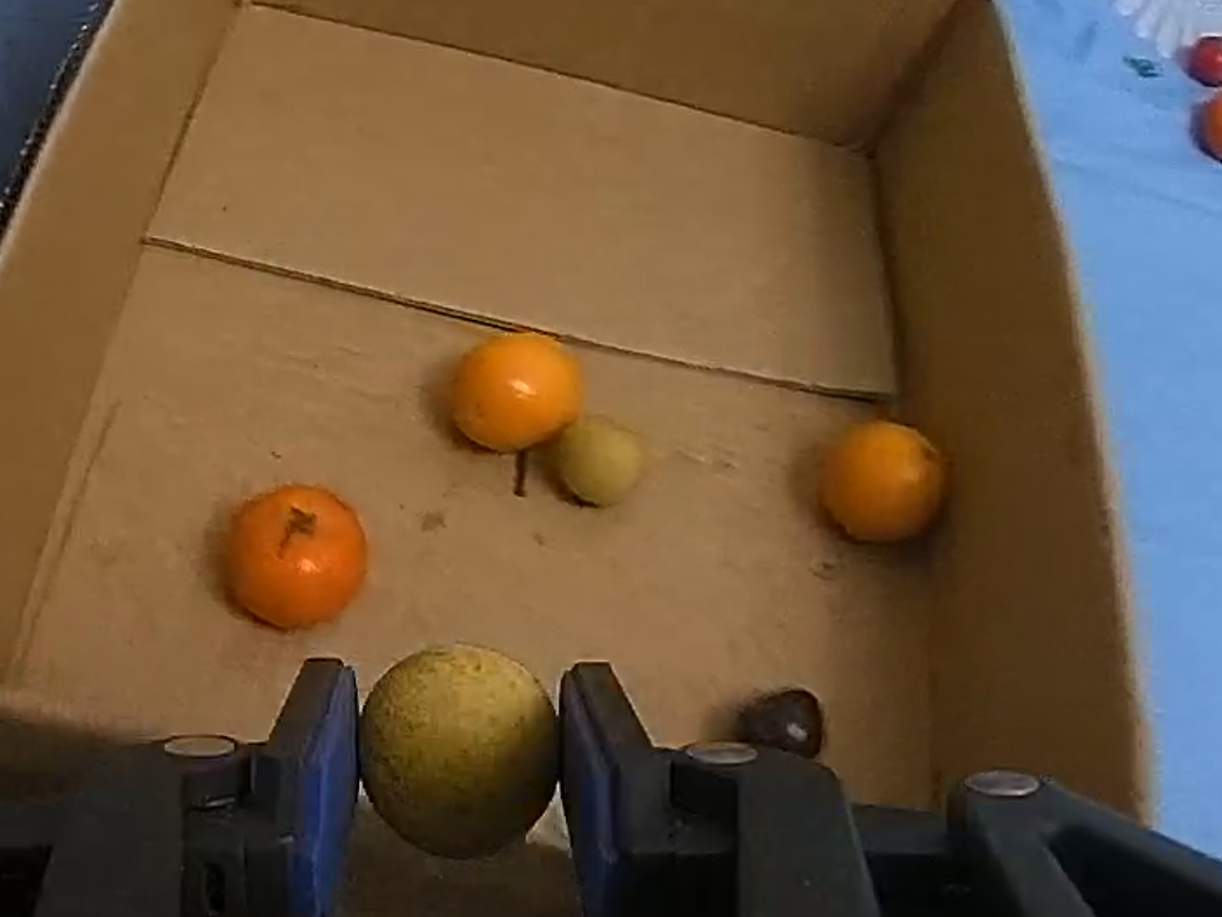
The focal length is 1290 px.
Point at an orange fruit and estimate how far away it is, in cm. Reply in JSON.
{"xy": [301, 554], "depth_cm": 33.8}
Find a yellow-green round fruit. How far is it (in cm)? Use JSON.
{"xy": [455, 719], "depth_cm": 12.9}
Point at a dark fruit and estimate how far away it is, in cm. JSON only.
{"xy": [802, 711], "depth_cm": 34.5}
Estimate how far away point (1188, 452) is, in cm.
49.6
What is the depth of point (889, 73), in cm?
48.4
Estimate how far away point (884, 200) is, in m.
0.495
